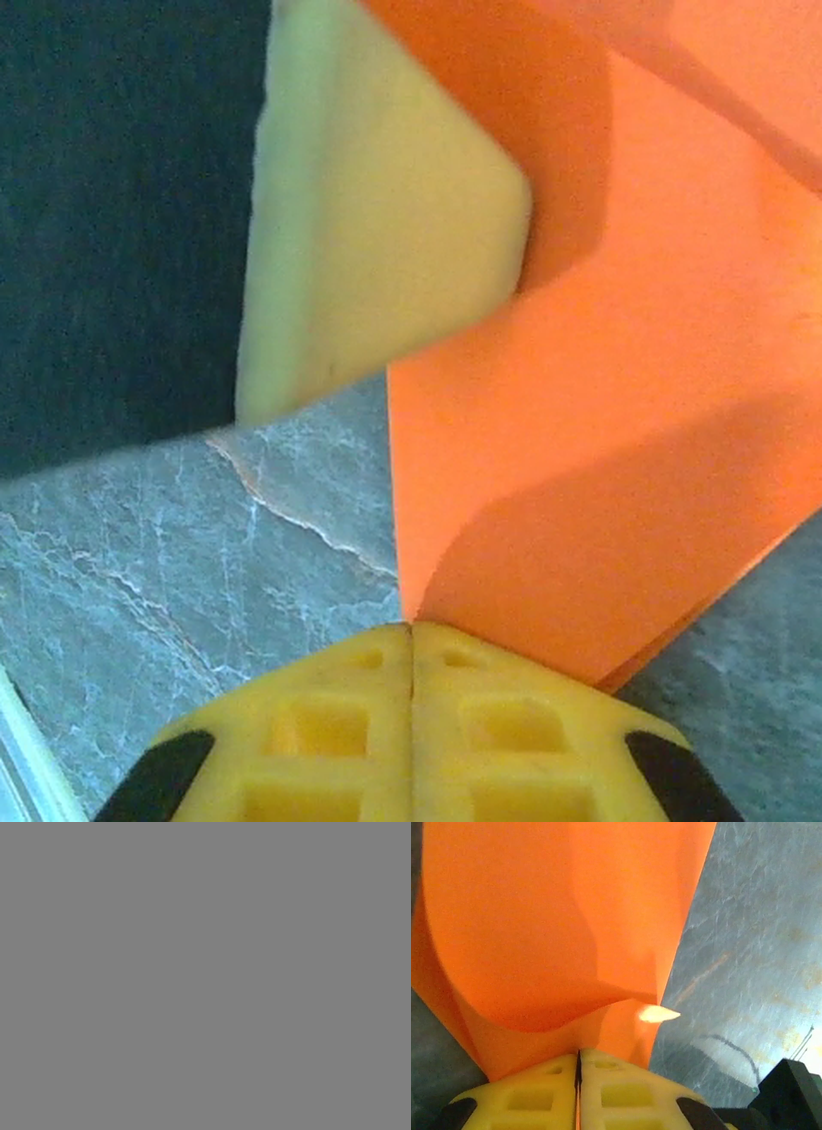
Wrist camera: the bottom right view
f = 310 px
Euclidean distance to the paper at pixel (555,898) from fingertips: 5.2 centimeters.
